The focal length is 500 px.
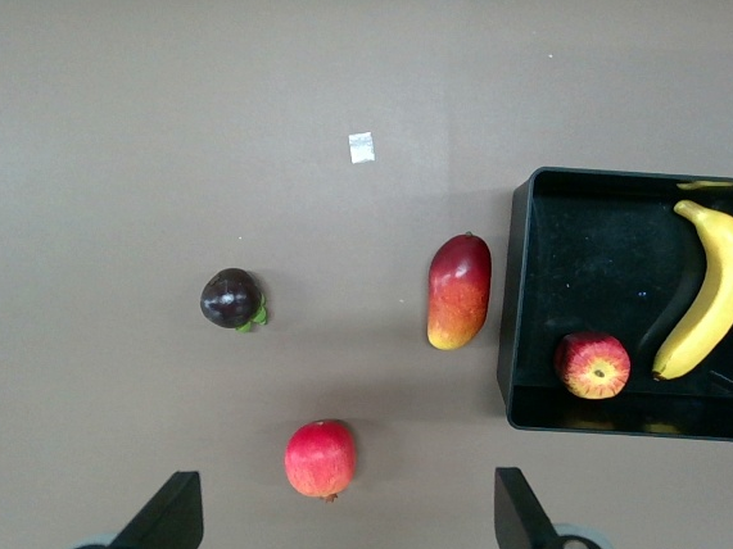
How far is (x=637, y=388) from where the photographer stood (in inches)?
21.46

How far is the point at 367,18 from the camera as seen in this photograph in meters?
0.515

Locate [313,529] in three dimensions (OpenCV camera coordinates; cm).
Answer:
(-6.3, 30.6, 58.7)

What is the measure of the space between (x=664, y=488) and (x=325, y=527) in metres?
0.402

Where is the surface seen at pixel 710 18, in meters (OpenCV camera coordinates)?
(0.347, -0.258, 0.496)

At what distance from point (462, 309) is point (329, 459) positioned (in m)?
0.206

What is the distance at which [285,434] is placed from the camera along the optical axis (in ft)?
1.882

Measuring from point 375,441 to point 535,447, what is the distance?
0.608 ft

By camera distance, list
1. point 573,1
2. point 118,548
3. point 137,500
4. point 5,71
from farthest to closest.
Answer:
point 137,500, point 5,71, point 573,1, point 118,548

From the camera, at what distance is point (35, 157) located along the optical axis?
553 millimetres

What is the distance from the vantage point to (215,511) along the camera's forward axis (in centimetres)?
59.1

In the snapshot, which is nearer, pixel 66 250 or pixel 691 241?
pixel 691 241

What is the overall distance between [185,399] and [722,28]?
696 millimetres

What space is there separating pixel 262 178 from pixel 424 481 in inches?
15.34

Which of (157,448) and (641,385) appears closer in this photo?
(641,385)

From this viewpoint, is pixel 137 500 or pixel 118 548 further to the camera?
pixel 137 500

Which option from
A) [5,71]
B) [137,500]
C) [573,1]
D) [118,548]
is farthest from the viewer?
[137,500]

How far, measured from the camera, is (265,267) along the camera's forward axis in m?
0.552

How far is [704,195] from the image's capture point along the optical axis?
502 millimetres

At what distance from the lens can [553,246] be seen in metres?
0.532

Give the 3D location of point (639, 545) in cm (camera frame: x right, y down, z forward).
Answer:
(32.6, 32.3, 56.5)

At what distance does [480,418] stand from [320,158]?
13.40 inches

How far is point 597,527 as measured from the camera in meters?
0.566
